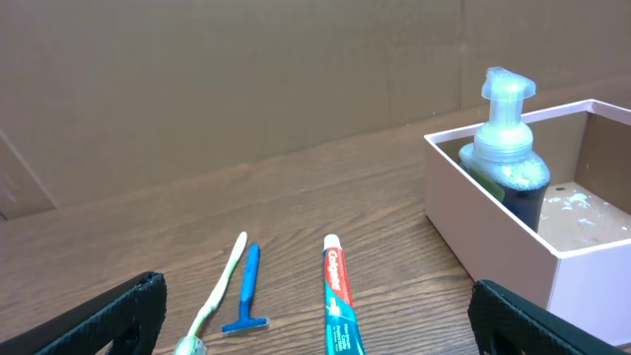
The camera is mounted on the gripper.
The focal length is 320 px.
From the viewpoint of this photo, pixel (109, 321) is 0.07m away.
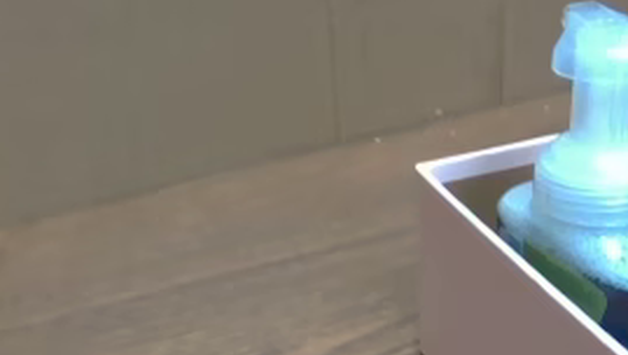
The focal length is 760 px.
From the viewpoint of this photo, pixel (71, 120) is 0.57m away.
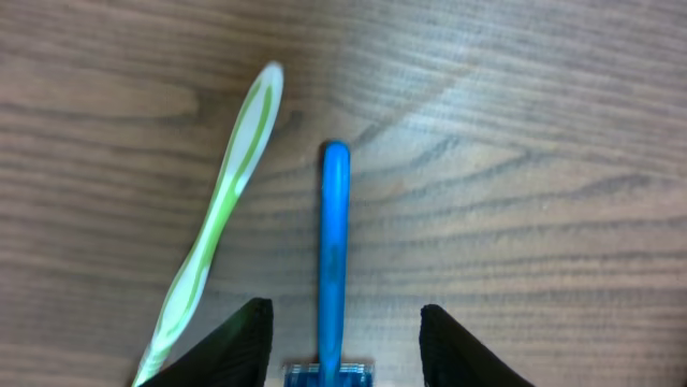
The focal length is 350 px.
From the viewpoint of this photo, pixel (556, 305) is 0.16m away.
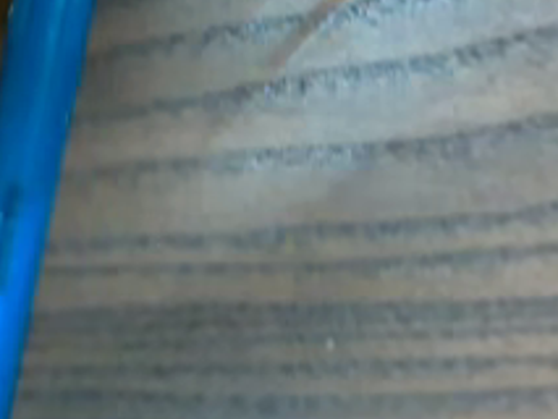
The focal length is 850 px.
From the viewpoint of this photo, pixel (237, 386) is 0.14m away.
